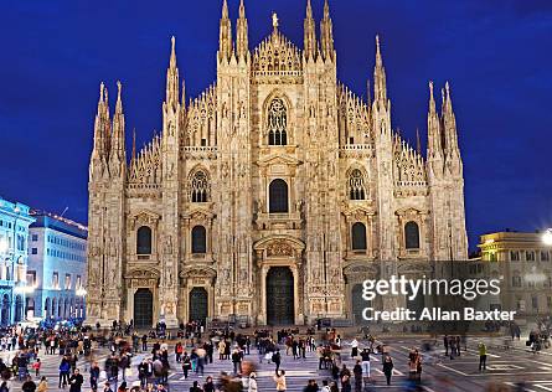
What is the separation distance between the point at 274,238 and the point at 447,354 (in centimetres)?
2123

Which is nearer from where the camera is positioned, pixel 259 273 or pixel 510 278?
pixel 259 273

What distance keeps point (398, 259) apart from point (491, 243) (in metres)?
29.1

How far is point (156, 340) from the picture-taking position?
42876 mm

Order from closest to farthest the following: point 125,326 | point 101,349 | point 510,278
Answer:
point 101,349, point 125,326, point 510,278

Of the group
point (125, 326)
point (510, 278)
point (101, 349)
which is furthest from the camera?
point (510, 278)

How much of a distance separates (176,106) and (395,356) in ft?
96.6

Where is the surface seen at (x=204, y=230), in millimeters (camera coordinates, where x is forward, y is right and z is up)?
(53108, -6268, -2974)

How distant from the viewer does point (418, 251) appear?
52.7 m

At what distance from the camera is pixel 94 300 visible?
51.0m

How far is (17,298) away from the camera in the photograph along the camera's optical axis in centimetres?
7530

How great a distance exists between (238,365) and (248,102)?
29.6m

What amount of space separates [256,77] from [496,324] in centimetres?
2940

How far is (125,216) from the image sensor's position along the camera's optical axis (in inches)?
2078

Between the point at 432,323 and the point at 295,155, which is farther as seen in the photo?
the point at 295,155

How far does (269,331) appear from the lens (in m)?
46.6

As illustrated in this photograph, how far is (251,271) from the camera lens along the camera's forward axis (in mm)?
51019

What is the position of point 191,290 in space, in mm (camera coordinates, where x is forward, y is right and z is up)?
(52195, -7237, -8144)

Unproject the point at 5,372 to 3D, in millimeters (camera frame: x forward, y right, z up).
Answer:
(18406, -8192, -5355)

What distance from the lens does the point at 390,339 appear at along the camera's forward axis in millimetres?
45031

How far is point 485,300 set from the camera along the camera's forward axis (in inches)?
2108

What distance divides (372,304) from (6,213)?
47615 millimetres
